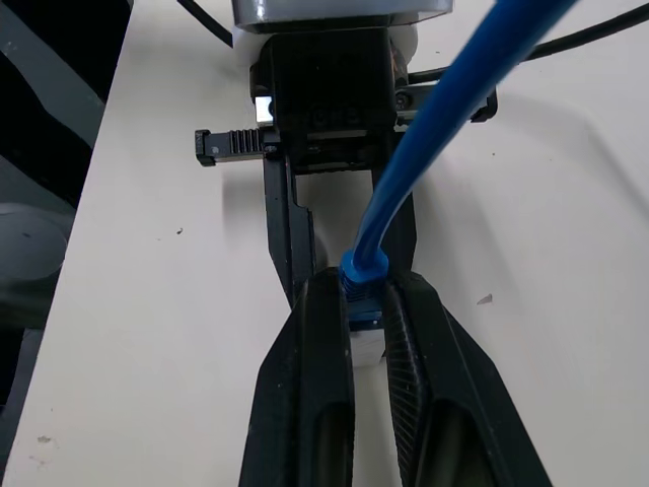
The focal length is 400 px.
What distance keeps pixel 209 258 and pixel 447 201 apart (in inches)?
4.40

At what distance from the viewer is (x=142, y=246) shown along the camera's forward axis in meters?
0.177

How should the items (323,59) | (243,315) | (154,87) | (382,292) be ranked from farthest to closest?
(154,87), (243,315), (323,59), (382,292)

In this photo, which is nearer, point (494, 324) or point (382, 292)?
point (382, 292)

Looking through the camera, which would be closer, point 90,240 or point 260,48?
point 260,48

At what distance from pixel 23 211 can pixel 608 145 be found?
383 mm

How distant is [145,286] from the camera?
16.9 centimetres

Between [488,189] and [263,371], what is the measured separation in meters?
0.161

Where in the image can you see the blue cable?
(446,122)

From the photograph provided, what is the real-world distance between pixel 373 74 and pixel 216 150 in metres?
0.064

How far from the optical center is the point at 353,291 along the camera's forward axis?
8.8cm

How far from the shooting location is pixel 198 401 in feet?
0.487

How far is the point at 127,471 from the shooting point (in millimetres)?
140

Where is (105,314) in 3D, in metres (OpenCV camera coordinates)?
(-0.088, 0.029, 0.164)

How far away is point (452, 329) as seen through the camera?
2.80 inches

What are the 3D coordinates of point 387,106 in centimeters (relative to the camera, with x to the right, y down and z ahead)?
(2.0, -4.1, 11.8)

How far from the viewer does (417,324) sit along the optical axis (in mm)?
71

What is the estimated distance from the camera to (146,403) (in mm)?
149
